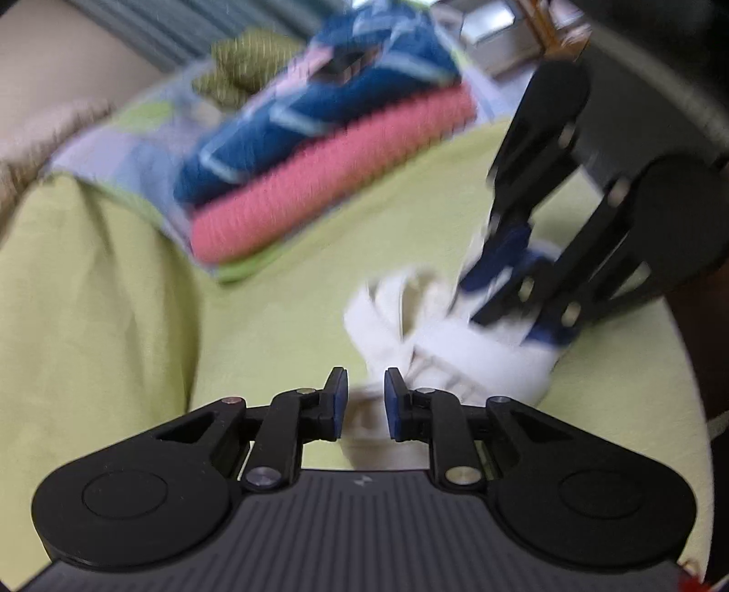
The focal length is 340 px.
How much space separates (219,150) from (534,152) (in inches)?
18.91

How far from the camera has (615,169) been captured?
0.097 meters

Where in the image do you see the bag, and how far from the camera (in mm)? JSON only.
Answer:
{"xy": [455, 350], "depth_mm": 157}

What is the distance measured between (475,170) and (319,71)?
0.986 ft

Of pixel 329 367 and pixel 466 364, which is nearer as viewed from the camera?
pixel 466 364

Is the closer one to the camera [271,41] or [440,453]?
[440,453]

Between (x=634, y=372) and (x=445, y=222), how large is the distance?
216 millimetres

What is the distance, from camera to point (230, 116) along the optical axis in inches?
30.46

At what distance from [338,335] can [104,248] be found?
1.397ft

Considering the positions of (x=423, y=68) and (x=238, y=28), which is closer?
(x=423, y=68)

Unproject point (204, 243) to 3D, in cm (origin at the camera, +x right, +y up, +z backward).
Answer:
(-28.1, 9.6, -53.7)

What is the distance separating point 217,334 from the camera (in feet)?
1.741

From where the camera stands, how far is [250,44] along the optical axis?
0.666 metres

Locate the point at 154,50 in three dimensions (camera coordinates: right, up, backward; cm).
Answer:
(-98.7, 115.3, -102.9)

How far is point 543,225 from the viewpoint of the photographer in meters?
0.243

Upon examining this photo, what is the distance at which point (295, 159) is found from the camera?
44.0 centimetres

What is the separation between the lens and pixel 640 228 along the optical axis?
0.088 meters

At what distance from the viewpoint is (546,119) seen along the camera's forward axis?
126 millimetres
